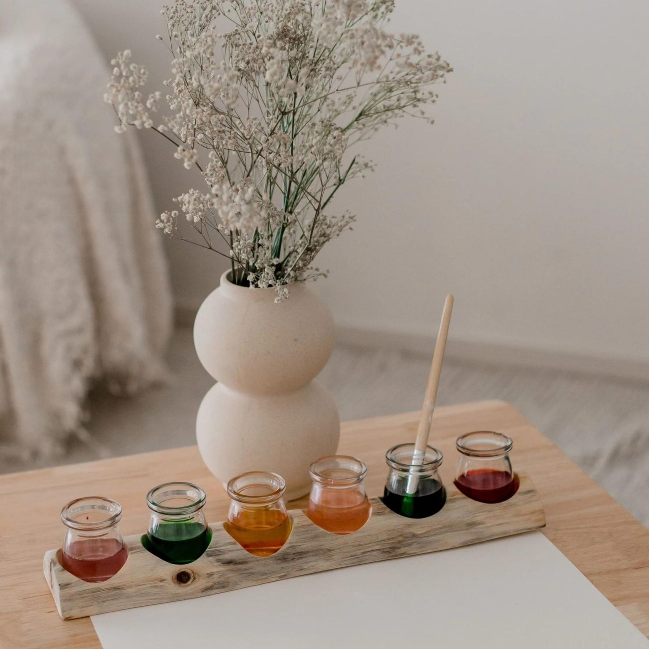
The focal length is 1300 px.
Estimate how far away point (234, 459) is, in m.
1.13
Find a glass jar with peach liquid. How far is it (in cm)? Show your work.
Pixel: (338, 494)
Opposite edges: (336, 455), (341, 533)
Size in the image = √((341 − 336)² + (533 − 455)²) = 78 px
Actual size ≈ 6.4 cm
Depth = focal length × actual size ÷ size in the image = 1300 × 6.4 ÷ 78 = 106.7 cm
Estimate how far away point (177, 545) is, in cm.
101.0
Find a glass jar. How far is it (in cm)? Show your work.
Pixel: (93, 539)
Opposite edges: (90, 496), (95, 581)
Size in the image = √((95 − 90)² + (581 − 496)²) = 85 px
Actual size ≈ 6.5 cm
Depth = focal length × actual size ÷ size in the image = 1300 × 6.5 ÷ 85 = 99.4 cm
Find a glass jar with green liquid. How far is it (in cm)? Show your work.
Pixel: (177, 523)
Opposite edges: (175, 482), (178, 563)
Size in the image = √((178 − 175)² + (563 − 482)²) = 81 px
Actual size ≈ 6.3 cm
Depth = focal length × actual size ÷ size in the image = 1300 × 6.3 ÷ 81 = 101.1 cm
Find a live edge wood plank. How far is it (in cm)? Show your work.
Pixel: (292, 555)
Opposite edges: (54, 594), (541, 509)
Size in the image = √((541 − 54)² + (594 − 509)²) = 494 px
Actual size ≈ 39.5 cm
Depth = focal length × actual size ÷ size in the image = 1300 × 39.5 ÷ 494 = 103.9 cm
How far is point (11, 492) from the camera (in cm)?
118.5
